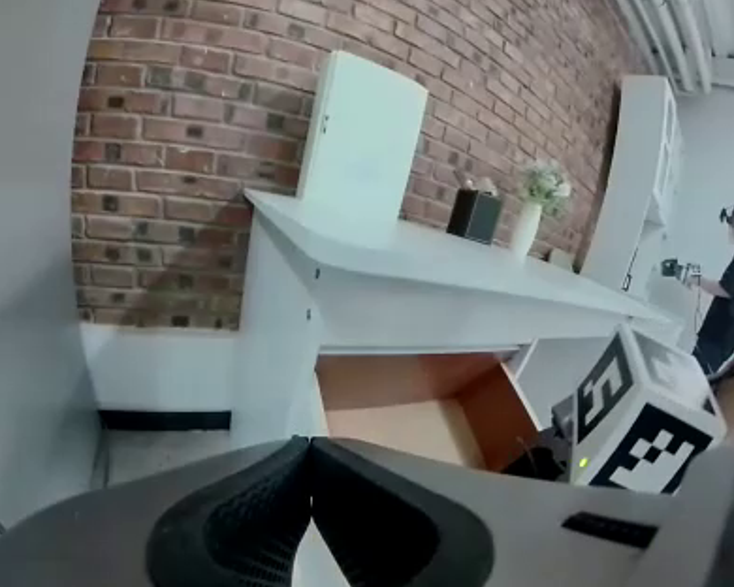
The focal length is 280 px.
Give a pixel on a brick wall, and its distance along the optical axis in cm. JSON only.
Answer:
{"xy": [243, 74], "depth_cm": 50.5}

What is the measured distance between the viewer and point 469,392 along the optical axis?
429 mm

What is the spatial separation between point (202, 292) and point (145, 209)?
24.7 centimetres

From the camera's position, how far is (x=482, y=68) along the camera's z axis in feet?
2.59

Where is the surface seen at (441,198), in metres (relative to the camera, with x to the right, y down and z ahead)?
(0.239, -0.298, 0.897)

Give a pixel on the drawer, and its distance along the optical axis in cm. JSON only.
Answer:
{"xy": [420, 403], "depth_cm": 41.2}

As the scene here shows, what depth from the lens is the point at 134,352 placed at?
57.1cm

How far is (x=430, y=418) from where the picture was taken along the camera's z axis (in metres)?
0.40

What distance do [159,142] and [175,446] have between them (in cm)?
84.4

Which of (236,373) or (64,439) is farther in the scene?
(236,373)

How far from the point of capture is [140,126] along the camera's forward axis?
43.7 centimetres

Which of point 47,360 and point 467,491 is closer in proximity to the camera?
point 467,491

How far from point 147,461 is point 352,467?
0.89 meters

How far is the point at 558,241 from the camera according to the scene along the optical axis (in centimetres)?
134.4

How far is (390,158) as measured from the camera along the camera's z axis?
2.039ft

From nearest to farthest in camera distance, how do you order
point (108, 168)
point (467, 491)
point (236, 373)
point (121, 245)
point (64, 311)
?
point (467, 491) < point (64, 311) < point (108, 168) < point (121, 245) < point (236, 373)

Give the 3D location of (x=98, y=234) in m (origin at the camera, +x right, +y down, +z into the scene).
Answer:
(-0.595, -0.147, 0.462)

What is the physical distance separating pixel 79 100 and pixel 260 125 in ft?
1.35

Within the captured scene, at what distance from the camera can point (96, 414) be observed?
53.0 centimetres
